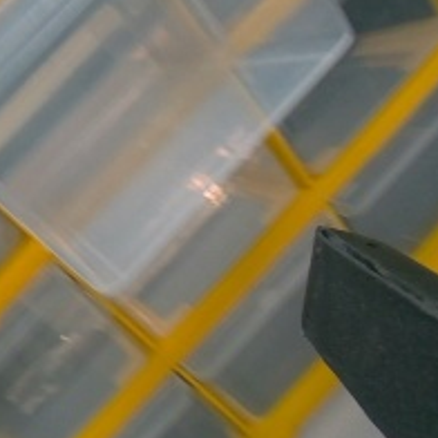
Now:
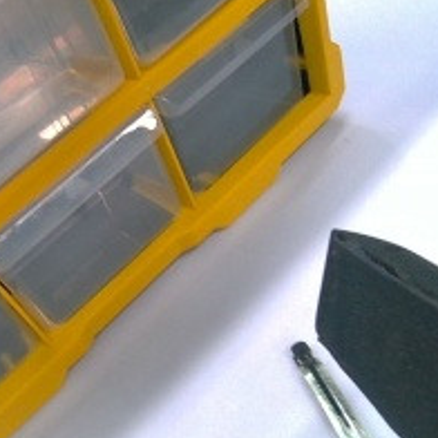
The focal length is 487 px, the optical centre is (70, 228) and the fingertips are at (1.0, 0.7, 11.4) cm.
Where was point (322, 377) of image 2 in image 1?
out of view
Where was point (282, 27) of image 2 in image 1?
out of view
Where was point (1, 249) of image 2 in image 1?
[202, 357]
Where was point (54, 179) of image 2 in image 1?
[244, 290]
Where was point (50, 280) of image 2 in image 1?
[248, 377]
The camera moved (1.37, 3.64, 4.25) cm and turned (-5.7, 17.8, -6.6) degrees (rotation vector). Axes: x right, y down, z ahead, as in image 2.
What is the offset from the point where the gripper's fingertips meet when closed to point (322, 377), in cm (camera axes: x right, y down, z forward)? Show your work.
Same point in image 1: out of view, so can't triangulate
Depth ≈ 22.3 cm
Right of the camera = (x − centre x) × depth ÷ focal length = (322 − 70) × 22.3 ÷ 487 = 11.5 cm
Down from the camera = (y − centre y) × depth ÷ focal length = (377 − 228) × 22.3 ÷ 487 = 6.8 cm
Offset = (right, down, depth) − fingertips = (11.5, 6.8, 22.3) − (1.0, 0.7, 11.4) = (10.5, 6.1, 10.9) cm
Between the fingers? no
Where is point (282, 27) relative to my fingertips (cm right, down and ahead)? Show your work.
Same point in image 1: out of view, so can't triangulate
Depth ≈ 27.3 cm
Right of the camera = (x − centre x) × depth ÷ focal length = (282 − 70) × 27.3 ÷ 487 = 11.9 cm
Down from the camera = (y − centre y) × depth ÷ focal length = (27 − 228) × 27.3 ÷ 487 = -11.3 cm
Offset = (right, down, depth) − fingertips = (11.9, -11.3, 27.3) − (1.0, 0.7, 11.4) = (10.9, -12.0, 15.9) cm
Between the fingers? no
